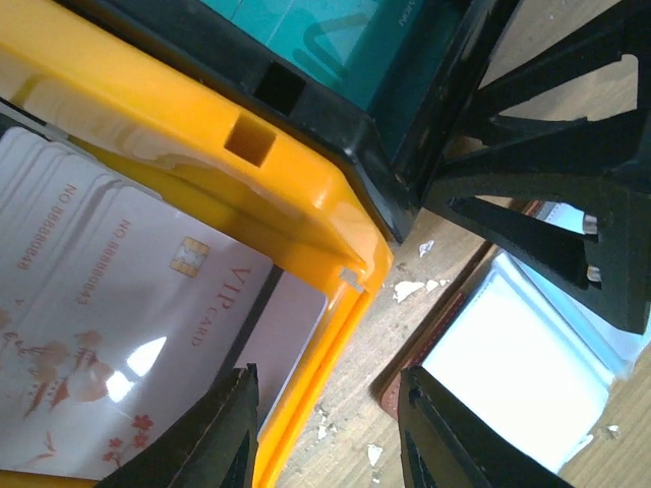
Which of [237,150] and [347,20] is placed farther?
[347,20]

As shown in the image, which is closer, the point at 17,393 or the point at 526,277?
the point at 17,393

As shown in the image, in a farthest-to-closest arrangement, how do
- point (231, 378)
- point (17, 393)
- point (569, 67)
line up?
point (569, 67) > point (17, 393) > point (231, 378)

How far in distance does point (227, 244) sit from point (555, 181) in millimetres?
93

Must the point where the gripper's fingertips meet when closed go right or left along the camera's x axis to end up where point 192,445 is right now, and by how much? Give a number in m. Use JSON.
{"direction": "left", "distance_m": 0.021}

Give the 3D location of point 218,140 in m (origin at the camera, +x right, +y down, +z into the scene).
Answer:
(-0.018, -0.019, 0.069)

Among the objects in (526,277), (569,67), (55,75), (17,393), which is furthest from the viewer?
(526,277)

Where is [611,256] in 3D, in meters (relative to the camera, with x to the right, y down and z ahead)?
(0.072, 0.002, 0.098)

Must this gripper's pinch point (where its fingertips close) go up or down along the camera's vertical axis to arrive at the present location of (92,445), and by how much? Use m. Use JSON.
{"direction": "down", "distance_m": 0.023}

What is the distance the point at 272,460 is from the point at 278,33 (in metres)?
0.14

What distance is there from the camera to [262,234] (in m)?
0.14

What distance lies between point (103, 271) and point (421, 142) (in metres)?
0.10

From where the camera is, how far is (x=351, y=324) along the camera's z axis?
0.12 m

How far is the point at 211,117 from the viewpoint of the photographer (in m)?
0.07

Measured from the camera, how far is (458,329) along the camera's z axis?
16.3cm

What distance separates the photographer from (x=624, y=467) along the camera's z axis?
210mm

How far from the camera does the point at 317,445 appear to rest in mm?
159

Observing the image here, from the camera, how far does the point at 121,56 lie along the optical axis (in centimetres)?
6.4

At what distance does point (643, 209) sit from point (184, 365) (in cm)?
12.5

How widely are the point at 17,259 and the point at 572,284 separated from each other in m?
0.16

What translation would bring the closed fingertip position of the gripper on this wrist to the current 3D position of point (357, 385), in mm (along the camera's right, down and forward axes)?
(13, 22, 67)

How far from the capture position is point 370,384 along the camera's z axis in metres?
0.16

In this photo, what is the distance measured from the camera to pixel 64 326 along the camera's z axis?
0.11 m

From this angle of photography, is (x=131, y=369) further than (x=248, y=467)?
Yes

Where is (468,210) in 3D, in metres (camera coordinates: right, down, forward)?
(0.051, -0.013, 0.142)

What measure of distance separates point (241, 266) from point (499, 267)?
10.8cm

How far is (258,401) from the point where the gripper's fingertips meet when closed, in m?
0.02
